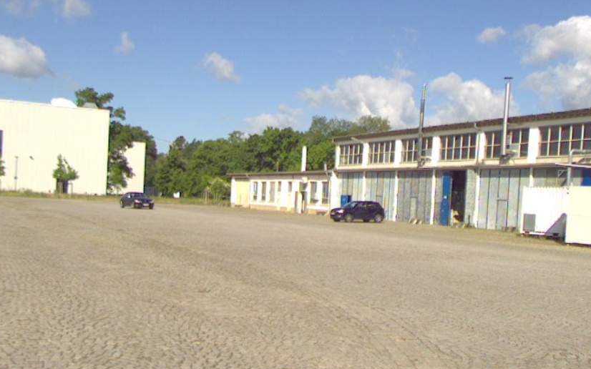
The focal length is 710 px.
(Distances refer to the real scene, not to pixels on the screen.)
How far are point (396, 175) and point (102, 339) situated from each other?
54205 mm

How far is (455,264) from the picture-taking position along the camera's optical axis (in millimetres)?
17174

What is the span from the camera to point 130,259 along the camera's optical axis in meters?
15.8

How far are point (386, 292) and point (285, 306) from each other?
240cm

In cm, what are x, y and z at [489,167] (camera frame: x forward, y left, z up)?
(5015, -1336, 106)

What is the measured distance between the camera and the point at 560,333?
8.37 meters

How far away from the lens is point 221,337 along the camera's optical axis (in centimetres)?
741

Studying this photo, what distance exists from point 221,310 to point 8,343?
11.7 ft

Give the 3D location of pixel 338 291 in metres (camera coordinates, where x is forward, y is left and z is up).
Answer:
(11.91, -0.72, -1.74)

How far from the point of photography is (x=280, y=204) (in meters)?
78.7

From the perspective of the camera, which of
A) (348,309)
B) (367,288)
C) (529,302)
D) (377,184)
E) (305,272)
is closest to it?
(348,309)

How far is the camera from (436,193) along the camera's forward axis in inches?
2171

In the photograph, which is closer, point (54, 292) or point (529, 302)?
point (54, 292)

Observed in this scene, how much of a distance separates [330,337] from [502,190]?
43233mm

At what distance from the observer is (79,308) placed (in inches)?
333

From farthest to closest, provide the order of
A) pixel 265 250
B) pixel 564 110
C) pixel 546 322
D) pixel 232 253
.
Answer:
pixel 564 110 > pixel 265 250 > pixel 232 253 > pixel 546 322

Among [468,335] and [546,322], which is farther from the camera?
[546,322]

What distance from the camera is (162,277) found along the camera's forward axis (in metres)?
12.8

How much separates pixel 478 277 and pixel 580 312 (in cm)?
455

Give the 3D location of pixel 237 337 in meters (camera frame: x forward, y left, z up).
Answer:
(7.50, 0.62, -1.57)

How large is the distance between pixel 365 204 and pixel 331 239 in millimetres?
27886

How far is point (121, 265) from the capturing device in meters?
14.6
